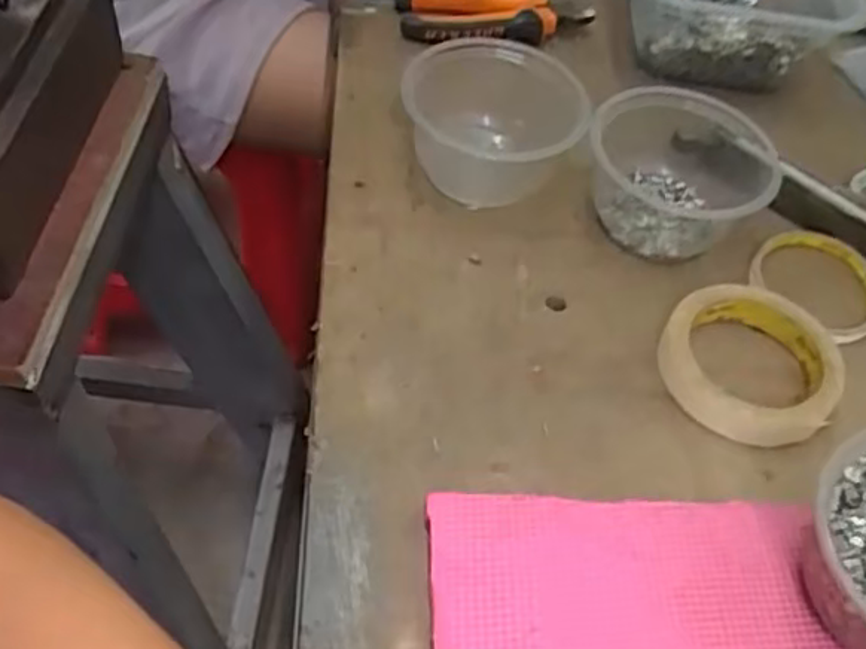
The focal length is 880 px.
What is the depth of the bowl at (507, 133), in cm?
56.7
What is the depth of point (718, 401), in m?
0.485
